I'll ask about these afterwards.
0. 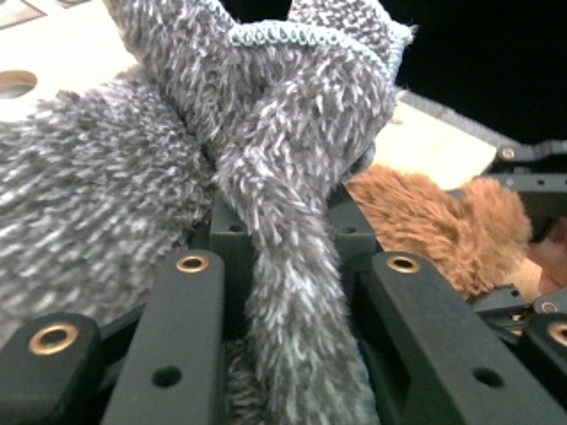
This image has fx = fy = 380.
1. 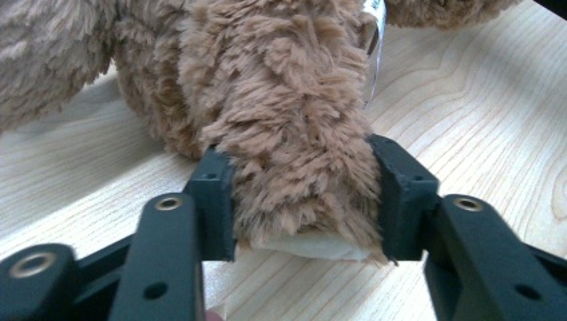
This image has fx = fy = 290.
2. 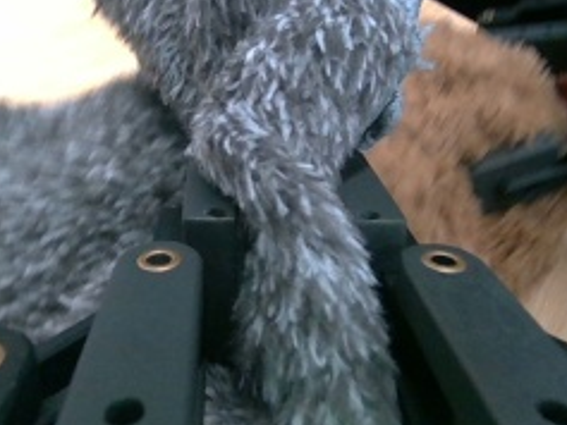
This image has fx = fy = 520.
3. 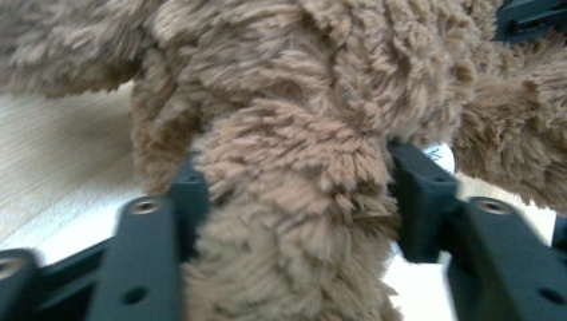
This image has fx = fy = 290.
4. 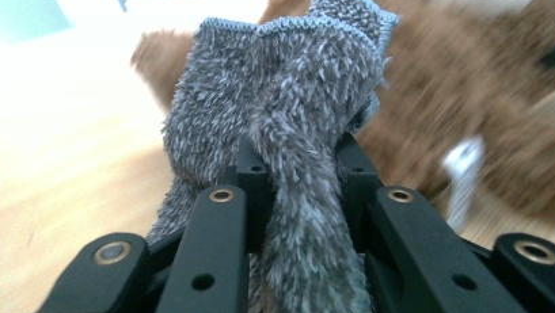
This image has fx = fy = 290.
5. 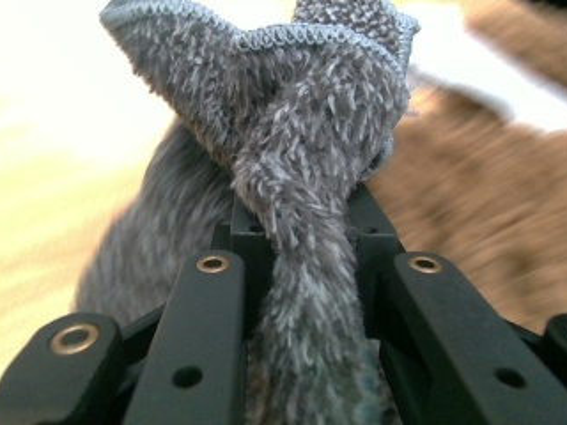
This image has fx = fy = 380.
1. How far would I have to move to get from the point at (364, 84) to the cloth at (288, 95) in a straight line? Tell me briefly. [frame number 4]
About 26 millimeters apart.
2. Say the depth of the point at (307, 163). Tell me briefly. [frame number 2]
Estimated at 89 millimeters.
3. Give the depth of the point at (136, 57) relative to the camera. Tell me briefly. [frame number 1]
135 millimeters or so.
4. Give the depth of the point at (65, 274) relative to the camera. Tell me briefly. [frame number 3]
The camera is 65 millimeters from the point at (65, 274).
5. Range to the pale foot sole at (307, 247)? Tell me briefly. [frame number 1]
Roughly 92 millimeters.
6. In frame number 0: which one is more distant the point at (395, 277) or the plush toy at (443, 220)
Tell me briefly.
The plush toy at (443, 220), by depth.
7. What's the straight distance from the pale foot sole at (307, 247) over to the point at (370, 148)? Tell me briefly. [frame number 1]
Straight line: 37 millimeters.
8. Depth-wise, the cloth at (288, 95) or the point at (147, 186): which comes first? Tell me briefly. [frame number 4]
The cloth at (288, 95), I think.
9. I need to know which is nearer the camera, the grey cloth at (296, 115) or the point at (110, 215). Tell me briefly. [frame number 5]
The grey cloth at (296, 115) sits closer.
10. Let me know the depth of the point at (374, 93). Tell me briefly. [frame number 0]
Looks like 102 millimeters.
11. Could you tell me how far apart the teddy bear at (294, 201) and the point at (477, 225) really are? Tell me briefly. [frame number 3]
approx 42 millimeters
